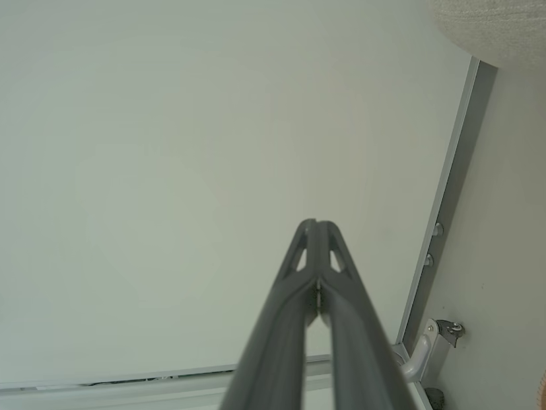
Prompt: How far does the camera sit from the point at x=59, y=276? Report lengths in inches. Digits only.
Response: 27.5

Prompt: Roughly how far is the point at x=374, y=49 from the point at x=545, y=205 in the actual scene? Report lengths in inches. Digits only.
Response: 15.8

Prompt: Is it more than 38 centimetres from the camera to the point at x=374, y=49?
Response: yep

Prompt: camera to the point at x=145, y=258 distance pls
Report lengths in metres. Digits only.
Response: 0.705

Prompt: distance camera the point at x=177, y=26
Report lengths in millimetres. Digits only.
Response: 516

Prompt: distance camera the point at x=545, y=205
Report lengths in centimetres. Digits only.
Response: 50.6

